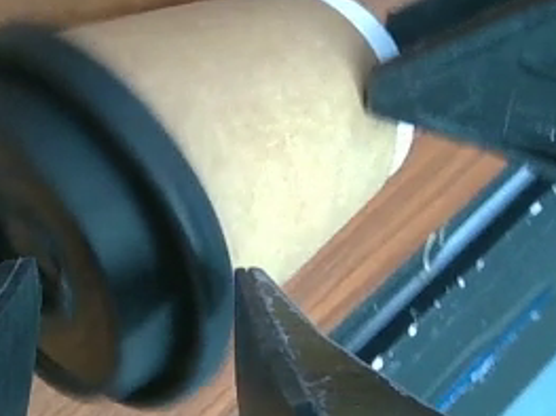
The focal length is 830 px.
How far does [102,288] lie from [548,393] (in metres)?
0.403

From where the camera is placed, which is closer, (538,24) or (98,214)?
(98,214)

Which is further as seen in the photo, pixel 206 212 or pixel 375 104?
pixel 375 104

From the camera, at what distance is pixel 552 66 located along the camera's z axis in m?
0.179

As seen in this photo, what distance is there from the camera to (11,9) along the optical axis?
0.196 m

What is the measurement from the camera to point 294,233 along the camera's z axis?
7.19 inches

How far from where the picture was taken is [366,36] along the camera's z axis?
0.204m

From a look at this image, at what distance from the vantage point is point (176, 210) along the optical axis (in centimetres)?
15.3

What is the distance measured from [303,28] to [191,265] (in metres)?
0.069

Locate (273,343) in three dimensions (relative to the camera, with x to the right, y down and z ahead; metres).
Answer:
(-0.001, 0.017, 0.104)

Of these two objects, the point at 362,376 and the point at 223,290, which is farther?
the point at 223,290

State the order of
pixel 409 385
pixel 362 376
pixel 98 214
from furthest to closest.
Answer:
1. pixel 409 385
2. pixel 98 214
3. pixel 362 376

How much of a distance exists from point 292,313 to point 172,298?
51mm

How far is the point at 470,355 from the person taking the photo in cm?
42.3

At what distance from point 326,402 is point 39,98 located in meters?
0.097

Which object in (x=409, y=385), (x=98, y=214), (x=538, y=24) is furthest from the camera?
(x=409, y=385)

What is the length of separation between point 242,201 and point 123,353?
3.8 centimetres

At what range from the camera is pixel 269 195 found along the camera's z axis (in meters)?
0.173

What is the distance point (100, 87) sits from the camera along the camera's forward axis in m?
0.156

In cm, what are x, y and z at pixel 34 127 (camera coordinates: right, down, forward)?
(-4.7, -1.5, 15.4)

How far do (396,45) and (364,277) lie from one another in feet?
0.481

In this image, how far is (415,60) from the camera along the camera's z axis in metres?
0.186

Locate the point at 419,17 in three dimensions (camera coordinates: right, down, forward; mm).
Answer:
(36, -48, 212)
